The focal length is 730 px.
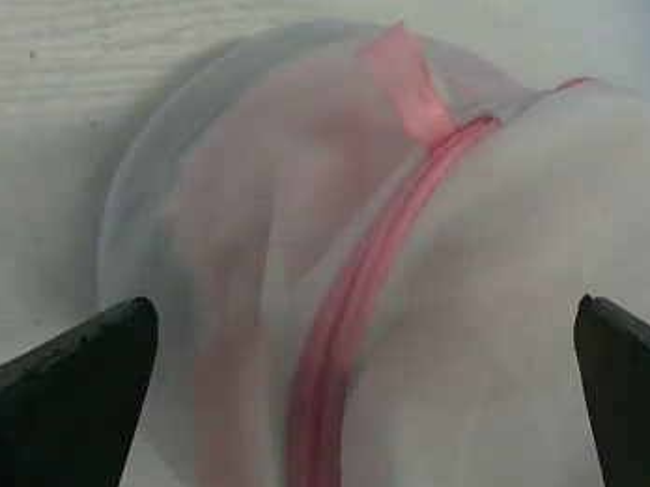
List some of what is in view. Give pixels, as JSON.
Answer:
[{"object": "bag", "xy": [404, 346]}]

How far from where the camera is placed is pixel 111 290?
23.6 cm

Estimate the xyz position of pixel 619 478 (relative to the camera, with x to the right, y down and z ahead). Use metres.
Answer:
(0.049, 0.039, 0.120)

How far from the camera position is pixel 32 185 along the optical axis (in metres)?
0.24

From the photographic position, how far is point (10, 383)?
0.10 metres

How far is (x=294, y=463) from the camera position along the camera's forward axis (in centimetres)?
16.1

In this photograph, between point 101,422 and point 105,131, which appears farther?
point 105,131

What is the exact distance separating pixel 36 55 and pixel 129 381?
141 millimetres

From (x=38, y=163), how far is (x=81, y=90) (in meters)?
0.03

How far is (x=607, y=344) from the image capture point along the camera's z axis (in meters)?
0.12

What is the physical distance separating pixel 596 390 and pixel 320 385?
0.187ft

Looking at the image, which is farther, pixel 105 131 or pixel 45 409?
pixel 105 131

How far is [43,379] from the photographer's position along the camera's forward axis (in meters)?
0.11

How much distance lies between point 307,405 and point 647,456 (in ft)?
0.24

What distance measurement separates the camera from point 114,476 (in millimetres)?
136

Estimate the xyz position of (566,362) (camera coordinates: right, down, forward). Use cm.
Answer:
(6.5, 3.2, 19.2)

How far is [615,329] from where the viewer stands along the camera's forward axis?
0.12 m
